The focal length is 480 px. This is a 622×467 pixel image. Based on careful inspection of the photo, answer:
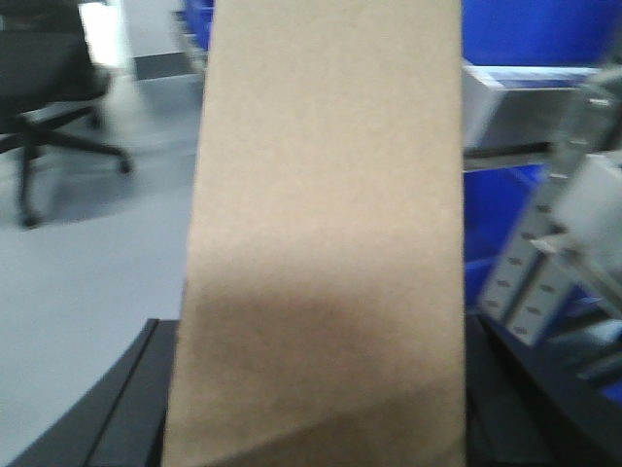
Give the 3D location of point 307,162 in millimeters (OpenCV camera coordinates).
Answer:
(-1, -9, 82)

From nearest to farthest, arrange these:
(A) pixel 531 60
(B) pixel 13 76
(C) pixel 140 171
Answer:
(A) pixel 531 60 → (B) pixel 13 76 → (C) pixel 140 171

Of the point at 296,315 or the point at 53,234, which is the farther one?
the point at 53,234

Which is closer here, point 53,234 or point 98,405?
point 98,405

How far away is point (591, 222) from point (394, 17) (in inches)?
18.04

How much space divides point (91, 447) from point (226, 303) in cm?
2.6

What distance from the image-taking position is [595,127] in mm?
476

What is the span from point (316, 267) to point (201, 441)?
31 millimetres

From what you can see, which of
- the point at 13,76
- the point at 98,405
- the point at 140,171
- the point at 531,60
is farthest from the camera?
the point at 140,171

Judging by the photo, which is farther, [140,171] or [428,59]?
[140,171]

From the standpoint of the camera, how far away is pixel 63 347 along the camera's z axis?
1184 millimetres

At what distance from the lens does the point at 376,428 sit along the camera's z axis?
0.075m

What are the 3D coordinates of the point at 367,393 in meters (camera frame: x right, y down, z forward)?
(0.009, 0.028, 0.076)

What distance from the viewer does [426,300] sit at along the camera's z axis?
79 mm

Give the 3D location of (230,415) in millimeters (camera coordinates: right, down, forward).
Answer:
(-12, 30, 74)

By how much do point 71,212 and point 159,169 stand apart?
36.4 cm

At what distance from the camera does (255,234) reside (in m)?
0.079

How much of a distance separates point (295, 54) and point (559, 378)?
0.070 meters

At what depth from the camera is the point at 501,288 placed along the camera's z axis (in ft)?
2.221

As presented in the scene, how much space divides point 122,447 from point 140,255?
4.849ft

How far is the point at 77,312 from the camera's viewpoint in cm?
127.4

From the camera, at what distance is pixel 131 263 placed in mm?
1429

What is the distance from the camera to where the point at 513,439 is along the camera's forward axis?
0.072 m
